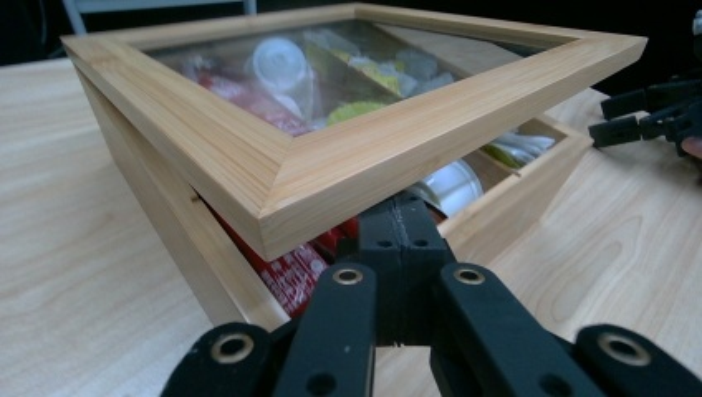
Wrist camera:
Q1. What is the depth value of the spot at pixel (466, 101) in metres?
A1. roughly 0.122 metres

Q2. which one closer to camera, the spot at pixel (461, 239) or the spot at pixel (381, 189)?
A2. the spot at pixel (381, 189)

Q3. What's the as-the-crow-flies distance from the spot at pixel (110, 172) to the spot at pixel (381, 189) in metres?
A3. roughly 0.241 metres

Q4. the camera and the spot at pixel (110, 172) more than 0.16 metres apart? True or false?
A4. true

